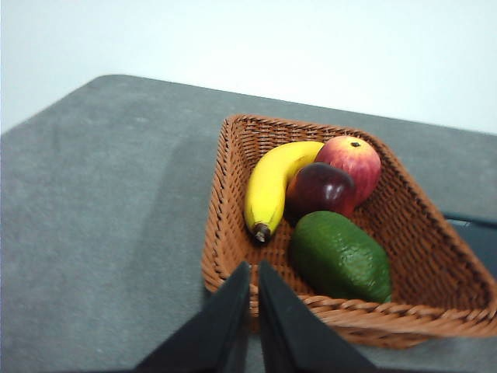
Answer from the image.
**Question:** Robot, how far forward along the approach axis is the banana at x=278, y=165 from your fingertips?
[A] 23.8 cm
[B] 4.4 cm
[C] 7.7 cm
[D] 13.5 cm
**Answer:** [A]

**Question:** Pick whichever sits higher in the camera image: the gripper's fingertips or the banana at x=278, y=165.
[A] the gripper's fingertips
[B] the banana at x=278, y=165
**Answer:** [B]

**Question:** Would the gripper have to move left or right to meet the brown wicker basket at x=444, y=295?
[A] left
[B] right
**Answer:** [B]

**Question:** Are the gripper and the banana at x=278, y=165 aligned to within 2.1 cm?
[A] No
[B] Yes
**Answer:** [A]

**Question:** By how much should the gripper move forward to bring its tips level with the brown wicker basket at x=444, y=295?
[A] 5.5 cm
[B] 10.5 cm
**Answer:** [B]

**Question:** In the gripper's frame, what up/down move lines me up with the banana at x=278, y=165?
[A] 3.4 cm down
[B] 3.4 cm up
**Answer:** [A]

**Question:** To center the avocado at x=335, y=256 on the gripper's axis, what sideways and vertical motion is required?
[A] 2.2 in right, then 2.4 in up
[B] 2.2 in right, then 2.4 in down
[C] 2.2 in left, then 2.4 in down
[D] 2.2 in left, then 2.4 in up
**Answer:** [B]

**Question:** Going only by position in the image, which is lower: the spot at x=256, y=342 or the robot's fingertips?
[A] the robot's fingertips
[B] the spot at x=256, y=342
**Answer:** [B]

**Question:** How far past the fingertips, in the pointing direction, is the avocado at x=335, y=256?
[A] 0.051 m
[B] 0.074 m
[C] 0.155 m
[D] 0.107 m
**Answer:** [D]

